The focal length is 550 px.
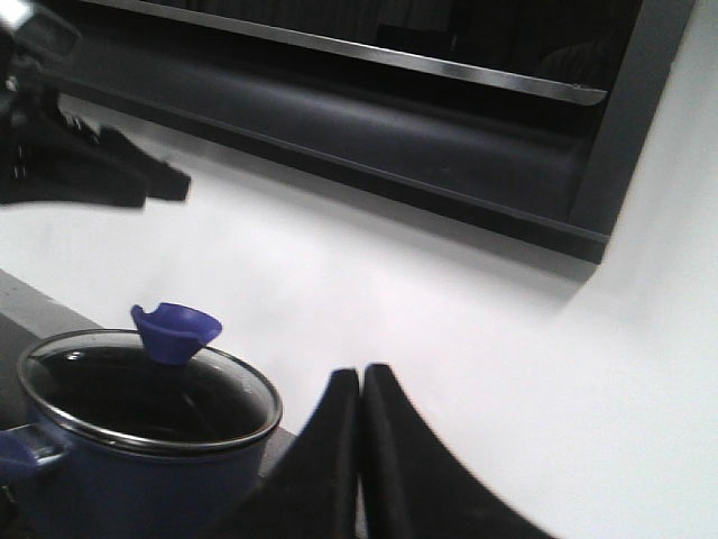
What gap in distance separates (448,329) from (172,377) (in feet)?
0.929

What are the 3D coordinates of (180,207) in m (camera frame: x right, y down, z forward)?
(-0.240, -0.066, 0.720)

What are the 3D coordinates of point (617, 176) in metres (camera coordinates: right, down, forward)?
(0.196, -0.062, 0.427)

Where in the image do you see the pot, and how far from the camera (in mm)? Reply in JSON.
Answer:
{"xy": [135, 483], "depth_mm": 310}

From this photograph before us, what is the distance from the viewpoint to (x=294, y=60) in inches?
23.37

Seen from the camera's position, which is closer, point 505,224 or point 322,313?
point 505,224

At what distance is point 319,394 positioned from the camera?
0.641 meters

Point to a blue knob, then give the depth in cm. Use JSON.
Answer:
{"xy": [175, 330], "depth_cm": 38.6}

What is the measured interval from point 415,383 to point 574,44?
1.172ft

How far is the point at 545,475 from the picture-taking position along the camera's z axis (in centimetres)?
52.9

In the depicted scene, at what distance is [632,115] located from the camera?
418 millimetres

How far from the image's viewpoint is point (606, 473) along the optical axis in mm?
506

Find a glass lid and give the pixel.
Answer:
(240, 389)

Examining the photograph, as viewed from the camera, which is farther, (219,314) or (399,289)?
(219,314)

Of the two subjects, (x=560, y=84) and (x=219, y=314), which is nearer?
(x=560, y=84)

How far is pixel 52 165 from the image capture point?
30.4cm

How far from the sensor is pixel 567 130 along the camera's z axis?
490mm

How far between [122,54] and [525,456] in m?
0.665

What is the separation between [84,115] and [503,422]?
70.1 cm

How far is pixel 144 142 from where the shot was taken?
0.747m
